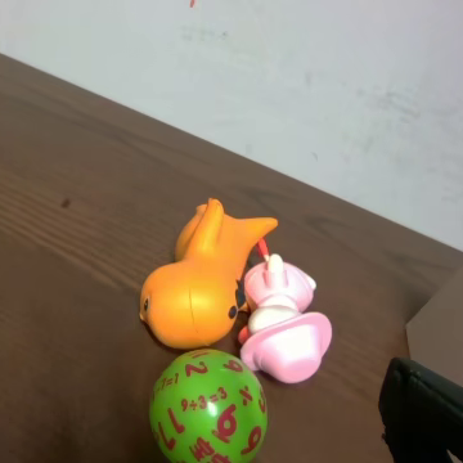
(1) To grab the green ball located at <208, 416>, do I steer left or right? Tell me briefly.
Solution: Right!
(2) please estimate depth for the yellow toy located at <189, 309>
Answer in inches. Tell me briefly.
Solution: Looks like 11 inches.
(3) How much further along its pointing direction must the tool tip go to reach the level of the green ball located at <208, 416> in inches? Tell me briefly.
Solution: About 3 inches, forward only.
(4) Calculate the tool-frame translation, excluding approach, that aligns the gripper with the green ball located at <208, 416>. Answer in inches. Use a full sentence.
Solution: It's 1 inch to the right and 4 inches down in the gripper's frame.
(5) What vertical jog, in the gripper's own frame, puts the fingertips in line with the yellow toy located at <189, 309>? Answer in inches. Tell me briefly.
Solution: Move 4 inches down.
